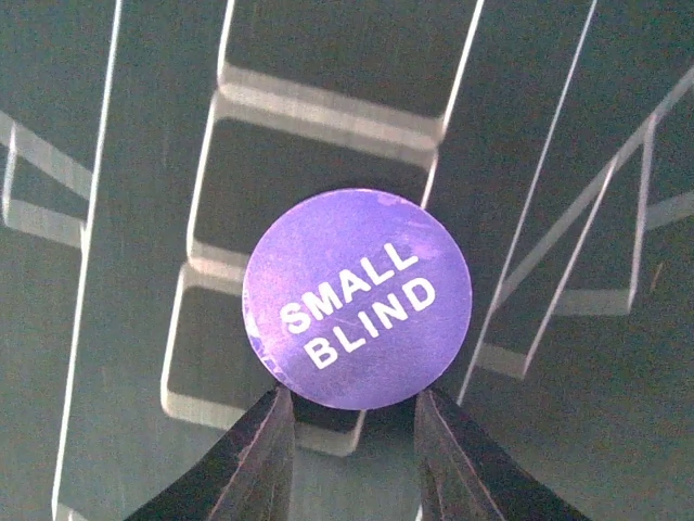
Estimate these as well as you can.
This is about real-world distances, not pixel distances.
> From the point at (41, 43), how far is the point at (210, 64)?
They're about 3.2cm apart.
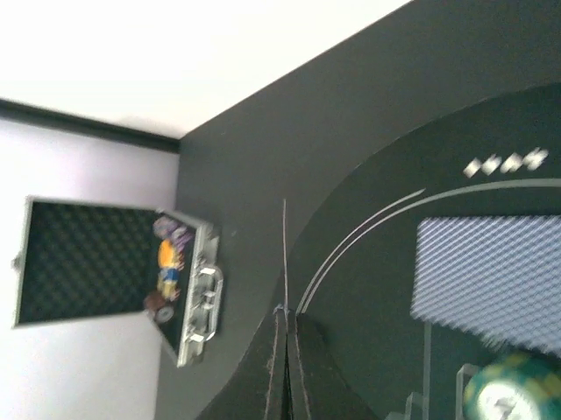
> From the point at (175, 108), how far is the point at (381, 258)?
They're about 42.5cm apart.
